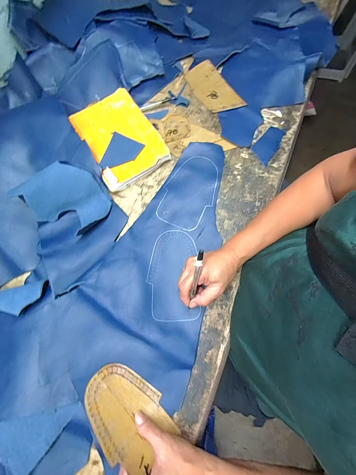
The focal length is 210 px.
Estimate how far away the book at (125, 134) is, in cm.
43.6
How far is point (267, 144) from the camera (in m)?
0.441
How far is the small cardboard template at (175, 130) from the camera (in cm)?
45.7
